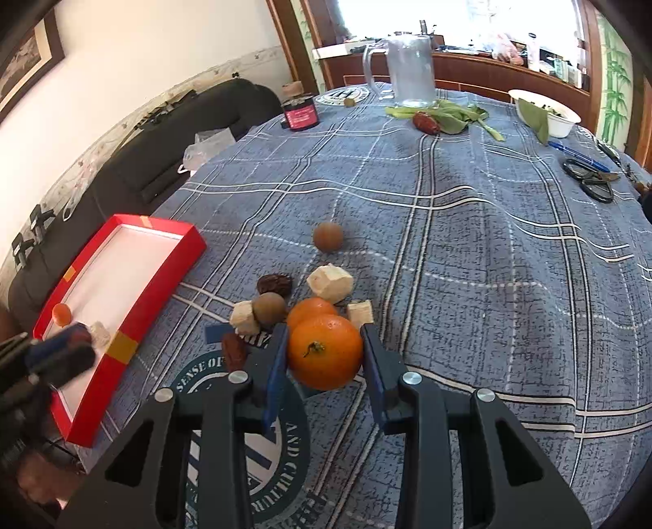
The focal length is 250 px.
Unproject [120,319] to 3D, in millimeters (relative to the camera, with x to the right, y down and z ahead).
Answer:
(-208, 52, 192)

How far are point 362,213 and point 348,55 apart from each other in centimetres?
105.5

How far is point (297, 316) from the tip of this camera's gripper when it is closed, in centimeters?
1.9

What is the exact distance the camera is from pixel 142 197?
81.9 centimetres

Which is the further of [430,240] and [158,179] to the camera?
[158,179]

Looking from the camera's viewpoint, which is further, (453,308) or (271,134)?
(271,134)

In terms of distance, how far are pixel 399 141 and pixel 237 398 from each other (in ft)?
1.04

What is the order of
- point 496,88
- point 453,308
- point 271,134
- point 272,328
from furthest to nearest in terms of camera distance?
1. point 496,88
2. point 271,134
3. point 272,328
4. point 453,308

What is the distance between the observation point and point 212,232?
25.2 centimetres

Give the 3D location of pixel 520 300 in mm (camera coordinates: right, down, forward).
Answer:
(121, 19, 118)

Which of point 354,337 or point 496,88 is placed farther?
point 496,88

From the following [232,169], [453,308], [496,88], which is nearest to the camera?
[453,308]

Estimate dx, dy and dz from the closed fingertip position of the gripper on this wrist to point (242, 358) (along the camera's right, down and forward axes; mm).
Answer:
(-51, 18, 12)

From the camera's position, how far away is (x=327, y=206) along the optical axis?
0.22 metres

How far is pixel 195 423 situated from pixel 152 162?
1.14 metres

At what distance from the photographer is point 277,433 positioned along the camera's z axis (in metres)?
0.12

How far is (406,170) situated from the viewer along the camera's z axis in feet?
0.78

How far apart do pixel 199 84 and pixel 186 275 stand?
1.35 meters

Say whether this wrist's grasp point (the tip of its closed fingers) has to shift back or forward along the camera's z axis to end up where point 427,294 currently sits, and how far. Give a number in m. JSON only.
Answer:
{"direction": "forward", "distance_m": 0.020}

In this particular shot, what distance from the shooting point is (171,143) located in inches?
33.50

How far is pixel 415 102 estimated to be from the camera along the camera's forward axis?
32.6 cm

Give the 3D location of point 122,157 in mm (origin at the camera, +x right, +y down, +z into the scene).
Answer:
(-858, -480, 732)

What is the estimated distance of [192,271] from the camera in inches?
8.63

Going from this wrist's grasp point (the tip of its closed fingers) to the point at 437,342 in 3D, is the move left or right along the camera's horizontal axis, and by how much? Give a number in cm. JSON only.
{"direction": "right", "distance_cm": 6.4}

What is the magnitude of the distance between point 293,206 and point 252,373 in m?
0.19

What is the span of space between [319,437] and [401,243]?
0.466 feet

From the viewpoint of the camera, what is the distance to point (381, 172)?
24.6 cm
